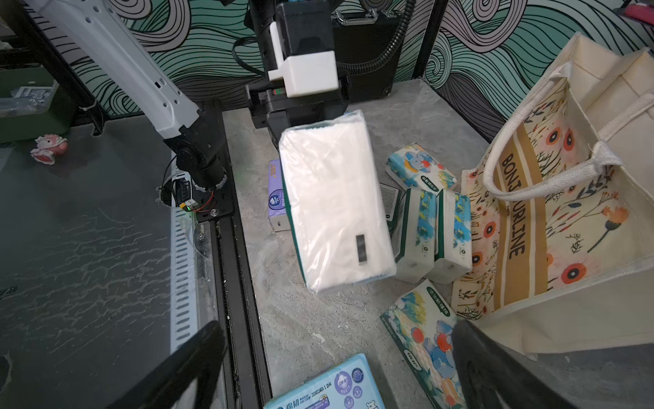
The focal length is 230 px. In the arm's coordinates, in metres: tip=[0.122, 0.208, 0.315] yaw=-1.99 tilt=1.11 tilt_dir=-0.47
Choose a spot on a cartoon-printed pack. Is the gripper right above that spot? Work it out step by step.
Cartoon-printed pack: pixel (425, 337)
Where the gripper would land: (315, 372)
Offset right in the image: about 0.154 m
Offset up in the image: about 0.038 m
Image right, in the arm's axes = (cos(yaw), sin(yaw)) = (cos(-1.99), sin(-1.99)) = (-0.407, -0.913)
Image up, in the arm's axes = (-sin(yaw), cos(yaw)) = (0.913, -0.407)
Move = offset right * image right + offset up * image up = 0.154 * (-0.407, -0.913) + 0.038 * (0.913, -0.407) = (-0.028, -0.156) m
New position = tip + move = (0.122, 0.208) + (-0.028, -0.156) = (0.094, 0.052) m
Length of the move = sqrt((-0.028)^2 + (-0.156)^2) = 0.158 m
Lined up (within 0.02 m)? 0.158 >= 0.02, so no
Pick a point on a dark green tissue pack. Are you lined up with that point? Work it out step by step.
Dark green tissue pack: pixel (336, 212)
Where the gripper would land: (315, 372)
Offset right in the image: about 0.002 m
Offset up in the image: about 0.060 m
Image right, in the arm's axes = (cos(yaw), sin(yaw)) = (cos(-1.99), sin(-1.99)) = (-0.407, -0.913)
Image up, in the arm's axes = (-sin(yaw), cos(yaw)) = (0.913, -0.407)
Move = offset right * image right + offset up * image up = 0.002 * (-0.407, -0.913) + 0.060 * (0.913, -0.407) = (0.054, -0.026) m
New position = tip + move = (0.122, 0.208) + (0.054, -0.026) = (0.176, 0.182) m
Length of the move = sqrt(0.054^2 + (-0.026)^2) = 0.060 m
Lined up (within 0.02 m)? 0.060 >= 0.02, so no
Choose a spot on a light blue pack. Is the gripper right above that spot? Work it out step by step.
Light blue pack: pixel (329, 389)
Where the gripper would land: (315, 372)
Offset right in the image: about 0.017 m
Offset up in the image: about -0.018 m
Image right, in the arm's axes = (cos(yaw), sin(yaw)) = (cos(-1.99), sin(-1.99)) = (-0.407, -0.913)
Image up, in the arm's axes = (-sin(yaw), cos(yaw)) = (0.913, -0.407)
Move = offset right * image right + offset up * image up = 0.017 * (-0.407, -0.913) + (-0.018) * (0.913, -0.407) = (-0.023, -0.008) m
New position = tip + move = (0.122, 0.208) + (-0.023, -0.008) = (0.099, 0.200) m
Length of the move = sqrt((-0.023)^2 + (-0.008)^2) = 0.024 m
Lined up (within 0.02 m)? 0.024 >= 0.02, so no
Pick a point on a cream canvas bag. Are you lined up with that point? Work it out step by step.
Cream canvas bag: pixel (565, 212)
Where the gripper would land: (315, 372)
Offset right in the image: about 0.290 m
Offset up in the image: about 0.142 m
Image right, in the arm's axes = (cos(yaw), sin(yaw)) = (cos(-1.99), sin(-1.99)) = (-0.407, -0.913)
Image up, in the arm's axes = (-sin(yaw), cos(yaw)) = (0.913, -0.407)
Move = offset right * image right + offset up * image up = 0.290 * (-0.407, -0.913) + 0.142 * (0.913, -0.407) = (0.012, -0.323) m
New position = tip + move = (0.122, 0.208) + (0.012, -0.323) = (0.134, -0.115) m
Length of the move = sqrt(0.012^2 + (-0.323)^2) = 0.323 m
Lined up (within 0.02 m)? 0.323 >= 0.02, so no
